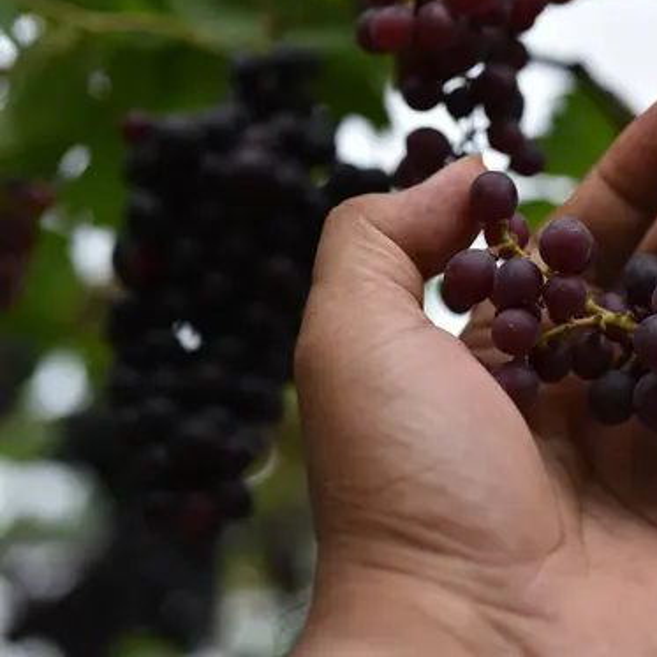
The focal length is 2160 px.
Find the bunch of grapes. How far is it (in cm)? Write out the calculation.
Location: (217, 280)
Opposite edges: (168, 524), (266, 55)
Size in the image = √((266 - 168)² + (524 - 55)²) = 479 px
Actual size ≈ 15.5 cm
Distance = focal length · actual size / size in the image = 2160 · 15.5 / 479 = 69.9 cm
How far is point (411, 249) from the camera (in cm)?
59.7
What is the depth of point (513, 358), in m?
0.586
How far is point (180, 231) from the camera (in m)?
0.700
